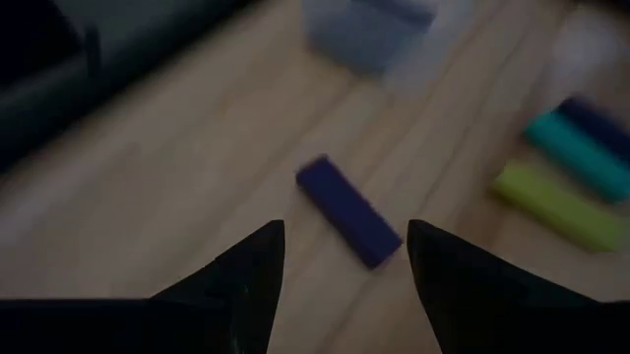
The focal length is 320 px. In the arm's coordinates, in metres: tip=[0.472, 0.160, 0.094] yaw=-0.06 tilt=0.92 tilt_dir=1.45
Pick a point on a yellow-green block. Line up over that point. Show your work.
Yellow-green block: pixel (594, 227)
Going straight down, the gripper lands at: (322, 294)
Gap right in the picture: about 0.168 m
Gap up in the picture: about 0.039 m
Picture right, in the arm's axes = (cos(yaw), sin(yaw)) = (cos(-0.06), sin(-0.06)) = (0.998, -0.060)
Picture up, in the arm's axes = (-sin(yaw), cos(yaw)) = (0.060, 0.998)
Move = gap right * picture right + gap up * picture up = 0.168 * (0.998, -0.060) + 0.039 * (0.060, 0.998) = (0.170, 0.029) m
Goal = tip + move = (0.472, 0.160) + (0.170, 0.029) = (0.642, 0.189) m
Length of the move = sqrt(0.170^2 + 0.029^2) = 0.172 m
Lined up before the move (within 0.02 m)? 0.172 >= 0.02, so no
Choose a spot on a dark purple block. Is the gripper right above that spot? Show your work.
Dark purple block: pixel (366, 231)
Going straight down, the gripper lands at: (322, 294)
Gap right in the picture: about 0.024 m
Gap up in the picture: about 0.033 m
Picture right, in the arm's axes = (cos(yaw), sin(yaw)) = (cos(-0.06), sin(-0.06)) = (0.998, -0.060)
Picture up, in the arm's axes = (-sin(yaw), cos(yaw)) = (0.060, 0.998)
Move = gap right * picture right + gap up * picture up = 0.024 * (0.998, -0.060) + 0.033 * (0.060, 0.998) = (0.026, 0.031) m
Goal = tip + move = (0.472, 0.160) + (0.026, 0.031) = (0.498, 0.191) m
Length of the move = sqrt(0.026^2 + 0.031^2) = 0.040 m
Lined up (within 0.02 m)? 0.040 >= 0.02, so no
